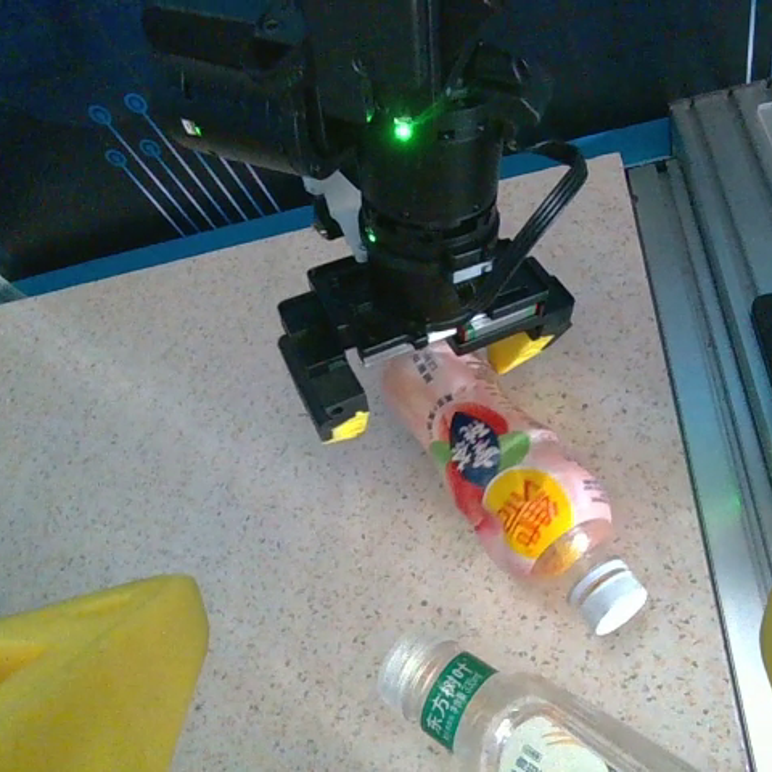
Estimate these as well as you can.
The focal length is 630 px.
In the approach direction, what's the distance between the fingertips and the pink-labelled bottle at column 512, row 483? 18.0 centimetres
gripper has to go left to reach the metal rail at column 729, row 418? True or false? false
right of the claw: the pink-labelled bottle at column 512, row 483? True or false? true
